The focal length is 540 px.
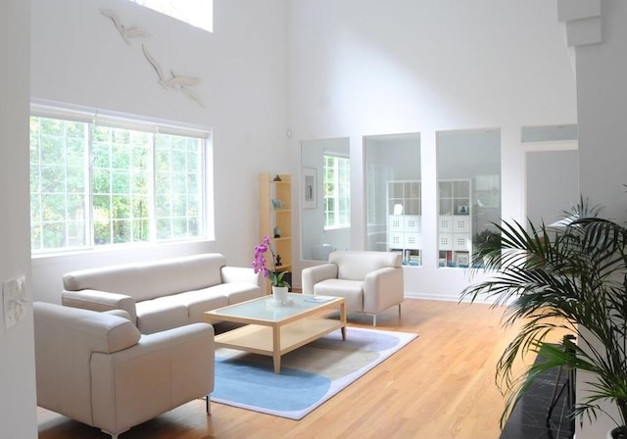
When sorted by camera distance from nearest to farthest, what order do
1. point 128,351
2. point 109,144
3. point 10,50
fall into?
point 10,50
point 128,351
point 109,144

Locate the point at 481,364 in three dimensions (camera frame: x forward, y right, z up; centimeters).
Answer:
(464, 145, -125)

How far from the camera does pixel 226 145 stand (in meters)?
7.46

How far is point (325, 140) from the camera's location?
859cm

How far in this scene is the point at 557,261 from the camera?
2.41 metres

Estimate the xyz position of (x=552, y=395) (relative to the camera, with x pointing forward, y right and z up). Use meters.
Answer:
(3.83, 1.70, -1.25)

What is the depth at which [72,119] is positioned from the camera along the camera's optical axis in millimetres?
5445

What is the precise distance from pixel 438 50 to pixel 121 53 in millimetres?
4191

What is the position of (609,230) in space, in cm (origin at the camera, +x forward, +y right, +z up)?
(258, 143, -5)

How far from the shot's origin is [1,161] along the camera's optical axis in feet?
4.16

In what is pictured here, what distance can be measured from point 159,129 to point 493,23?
4.54 meters

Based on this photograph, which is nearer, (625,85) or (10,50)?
(10,50)

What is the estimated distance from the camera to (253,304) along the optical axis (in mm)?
5320

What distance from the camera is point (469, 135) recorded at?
7.47m

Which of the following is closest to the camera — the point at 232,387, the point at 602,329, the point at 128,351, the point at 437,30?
the point at 602,329

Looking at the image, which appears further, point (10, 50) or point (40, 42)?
point (40, 42)

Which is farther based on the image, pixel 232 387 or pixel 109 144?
pixel 109 144

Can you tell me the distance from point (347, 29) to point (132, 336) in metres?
6.37

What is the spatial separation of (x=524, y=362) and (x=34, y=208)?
472cm

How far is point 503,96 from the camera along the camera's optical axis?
23.3ft

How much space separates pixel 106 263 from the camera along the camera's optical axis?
571 centimetres

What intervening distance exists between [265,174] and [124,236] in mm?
2446

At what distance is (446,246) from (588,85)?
5061 millimetres
